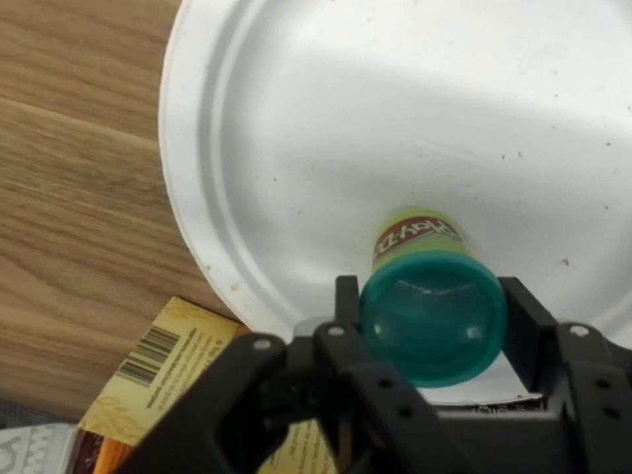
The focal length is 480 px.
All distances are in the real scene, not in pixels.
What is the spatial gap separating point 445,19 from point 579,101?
2.27 inches

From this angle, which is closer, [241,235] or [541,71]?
[541,71]

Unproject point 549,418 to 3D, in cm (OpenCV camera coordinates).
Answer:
(4.7, 3.6, 9.4)

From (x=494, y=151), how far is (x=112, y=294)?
0.609 ft

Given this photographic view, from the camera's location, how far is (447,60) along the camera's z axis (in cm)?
17.4

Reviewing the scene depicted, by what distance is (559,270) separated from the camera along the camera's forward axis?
199 mm

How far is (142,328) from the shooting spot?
0.244m

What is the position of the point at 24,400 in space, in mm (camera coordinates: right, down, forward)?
(-162, 91, 276)

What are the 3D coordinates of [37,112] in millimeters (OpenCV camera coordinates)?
(-114, -51, 205)

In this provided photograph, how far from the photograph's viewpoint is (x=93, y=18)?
0.187 metres

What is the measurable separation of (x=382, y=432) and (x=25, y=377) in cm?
25.4

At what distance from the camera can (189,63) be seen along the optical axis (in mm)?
168

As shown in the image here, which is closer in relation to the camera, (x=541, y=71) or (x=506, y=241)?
(x=541, y=71)

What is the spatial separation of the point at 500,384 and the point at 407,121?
4.77 inches

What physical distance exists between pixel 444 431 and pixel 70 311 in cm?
21.9

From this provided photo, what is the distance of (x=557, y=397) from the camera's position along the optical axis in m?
0.106

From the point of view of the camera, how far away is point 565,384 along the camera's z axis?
98 mm

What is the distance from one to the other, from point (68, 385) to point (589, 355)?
25.8cm

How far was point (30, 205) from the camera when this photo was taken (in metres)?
0.223

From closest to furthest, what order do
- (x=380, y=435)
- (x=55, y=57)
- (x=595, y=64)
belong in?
(x=380, y=435) < (x=595, y=64) < (x=55, y=57)

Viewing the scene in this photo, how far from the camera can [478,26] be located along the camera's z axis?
168mm

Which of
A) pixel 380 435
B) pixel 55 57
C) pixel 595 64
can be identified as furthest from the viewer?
pixel 55 57

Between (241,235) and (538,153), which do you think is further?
(241,235)
